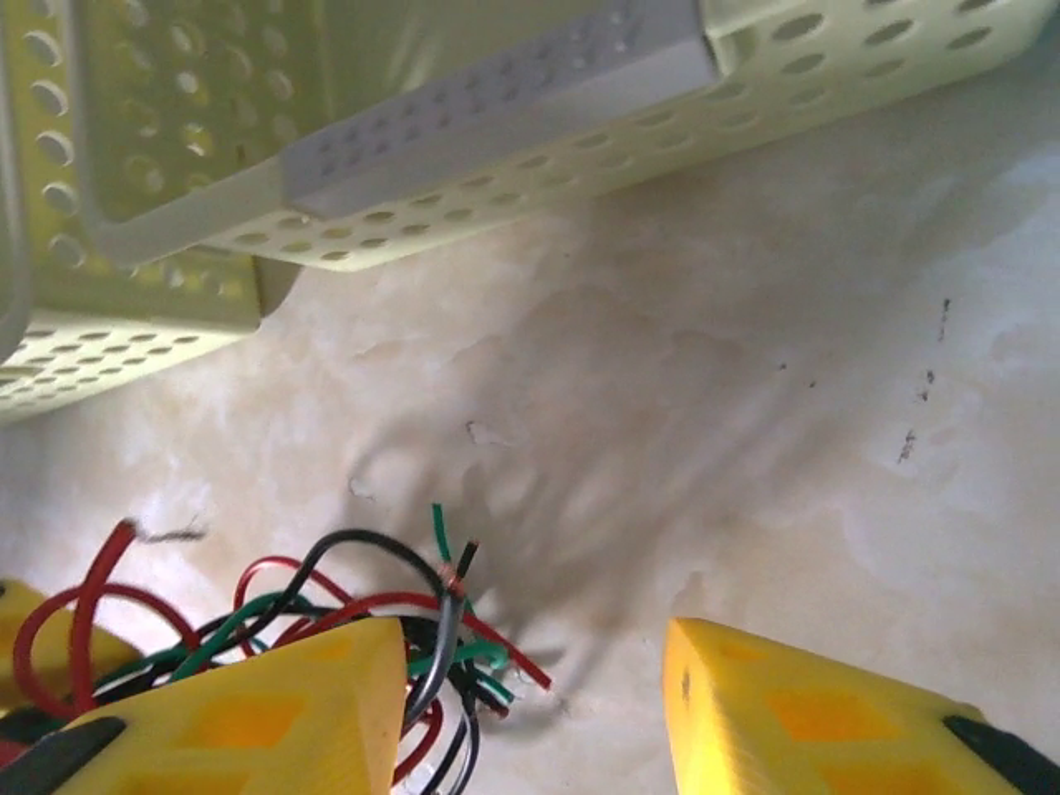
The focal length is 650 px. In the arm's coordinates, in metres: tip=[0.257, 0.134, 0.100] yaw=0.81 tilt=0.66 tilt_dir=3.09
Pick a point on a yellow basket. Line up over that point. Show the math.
Yellow basket: at (90, 323)
Going straight down, the gripper lands at: (684, 546)
Error right in the picture: about -0.148 m
Error up in the picture: about 0.062 m
Picture right, in the arm's axes = (cos(yaw), sin(yaw)) = (cos(0.81), sin(0.81)) = (0.689, 0.724)
Picture up, in the arm's axes = (-sin(yaw), cos(yaw)) = (-0.724, 0.689)
Move = error right * picture right + error up * picture up = -0.148 * (0.689, 0.724) + 0.062 * (-0.724, 0.689) = (-0.147, -0.064) m
Goal = tip + move = (0.257, 0.134) + (-0.147, -0.064) = (0.110, 0.070) m
Length of the move = sqrt((-0.147)^2 + (-0.064)^2) = 0.160 m
Already lined up (within 0.02 m)? 0.160 >= 0.02, so no
